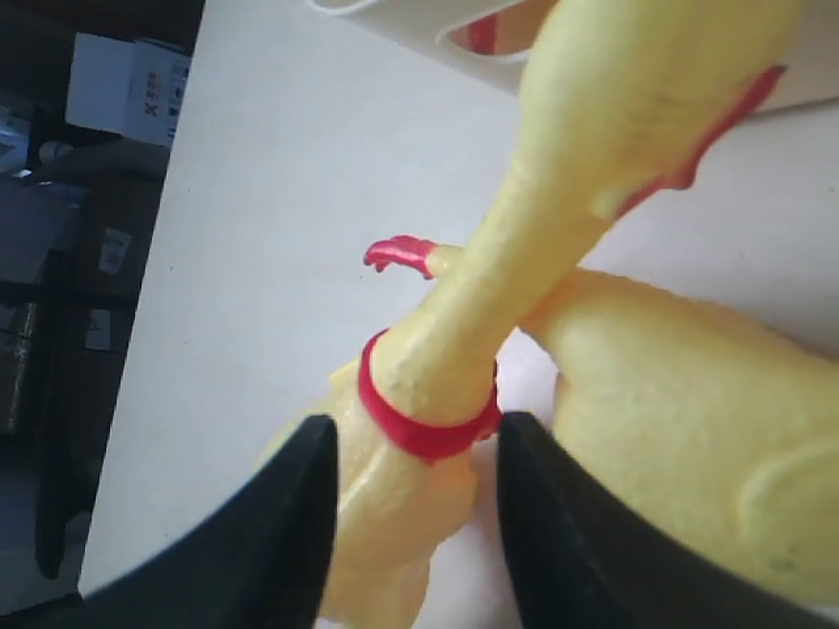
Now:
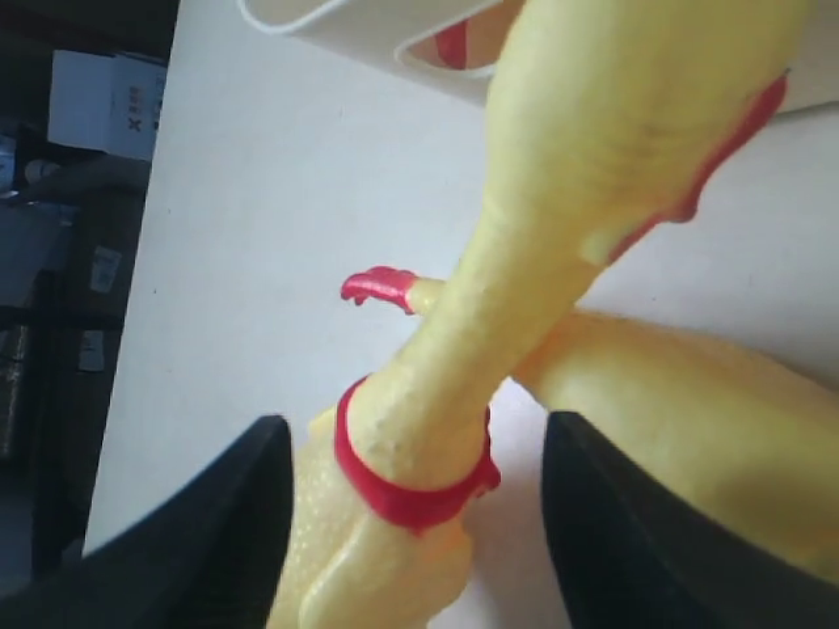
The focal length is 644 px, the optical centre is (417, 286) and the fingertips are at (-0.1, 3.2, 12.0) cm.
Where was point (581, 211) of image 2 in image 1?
[596, 170]
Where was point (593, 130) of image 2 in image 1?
[611, 99]
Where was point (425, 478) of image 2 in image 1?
[438, 416]
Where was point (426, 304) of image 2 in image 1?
[445, 267]
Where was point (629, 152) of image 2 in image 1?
[640, 120]
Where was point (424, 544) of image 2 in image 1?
[435, 473]
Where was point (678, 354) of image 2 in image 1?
[671, 305]
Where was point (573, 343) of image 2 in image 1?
[577, 295]
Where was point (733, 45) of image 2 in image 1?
[732, 32]
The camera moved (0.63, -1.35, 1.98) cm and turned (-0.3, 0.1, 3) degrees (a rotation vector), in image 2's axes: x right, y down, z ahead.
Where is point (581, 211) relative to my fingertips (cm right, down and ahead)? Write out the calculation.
Same point in image 1: (596, 170)
Lens distortion: small
With the camera's turn undone = (596, 170) rotated by (0.3, -0.1, -3) degrees = (589, 157)
Disparity in y = 157 - 211 = -54 px
Pixels from centre = 157 - 286 = -129 px
Depth = (focal length · move down - pixels from centre · move ahead) / disparity = (644 · (-1.35) - (-129) · 1.98) / (-54) = (-869.4 - (-255.42)) / (-54) = -613.98 / (-54) = 11.4 cm
Right of the camera = (x - centre x) · depth / focal length = (581 - 417) · 11.4 / 644 = 2.9 cm
Down from the camera = (y - centre y) · depth / focal length = (211 - 286) · 11.4 / 644 = -1.3 cm
Offset = (right, down, depth) - fingertips = (2.9, -1.3, 11.4) - (-0.1, 3.2, 12.0) = (3.0, -4.5, -0.6) cm
Between the fingers? no
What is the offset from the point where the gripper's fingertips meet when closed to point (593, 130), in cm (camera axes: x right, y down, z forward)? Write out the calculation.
Same point in image 1: (611, 99)
Lens distortion: small
With the camera's turn undone = (611, 99) rotated by (0.3, -0.1, -3) degrees = (600, 86)
Disparity in y = 86 - 130 = -44 px
Pixels from centre = 86 - 286 = -200 px
Depth = (focal length · move down - pixels from centre · move ahead) / disparity = (644 · (-1.35) - (-200) · 1.98) / (-44) = (-869.4 - (-396)) / (-44) = -473.4 / (-44) = 10.8 cm
Right of the camera = (x - centre x) · depth / focal length = (593 - 417) · 10.8 / 644 = 3.0 cm
Down from the camera = (y - centre y) · depth / focal length = (130 - 286) · 10.8 / 644 = -2.6 cm
Offset = (right, down, depth) - fingertips = (3.0, -2.6, 10.8) - (-0.1, 3.2, 12.0) = (3.1, -5.8, -1.2) cm
Between the fingers? no
